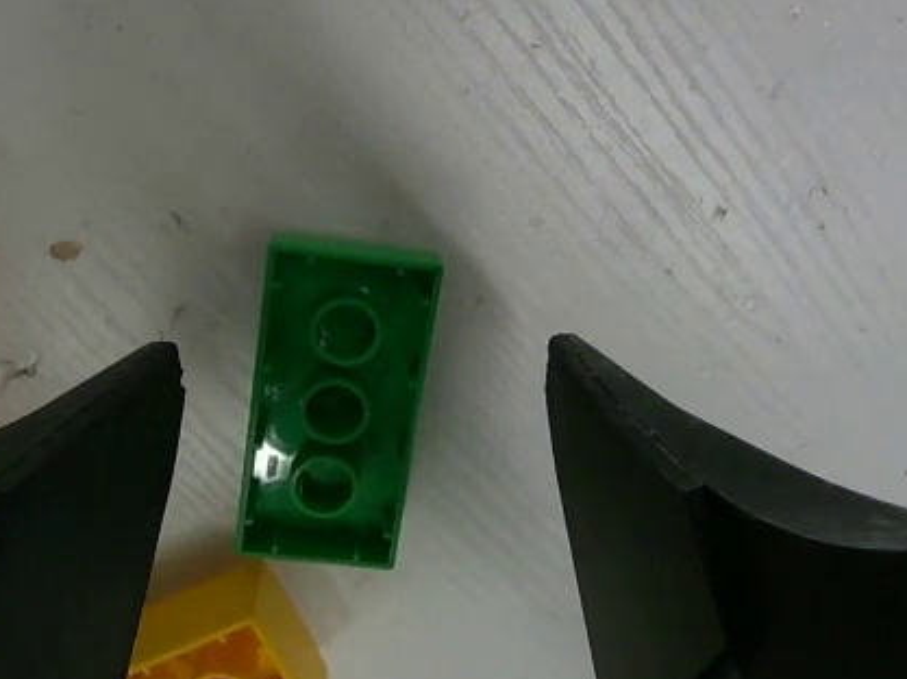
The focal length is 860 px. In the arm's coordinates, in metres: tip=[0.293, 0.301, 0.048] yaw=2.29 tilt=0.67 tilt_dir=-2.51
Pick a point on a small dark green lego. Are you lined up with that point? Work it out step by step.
Small dark green lego: at (349, 305)
Spot straight below the gripper: (362, 342)
Gap right in the image ≈ -0.002 m
Gap up in the image ≈ 0.007 m
Image right, in the arm's axes = (cos(yaw), sin(yaw)) = (cos(2.29), sin(2.29)) = (-0.659, 0.752)
Image up, in the arm's axes = (-sin(yaw), cos(yaw)) = (-0.752, -0.659)
Move = gap right × image right + gap up × image up = -0.002 × (-0.659, 0.752) + 0.007 × (-0.752, -0.659) = (-0.004, -0.006) m
Target = tip + move = (0.293, 0.301) + (-0.004, -0.006) = (0.289, 0.295) m
Distance to move = √((-0.004)² + (-0.006)²) = 0.007 m
Lined up (within 0.02 m)? 0.007 < 0.02, so yes
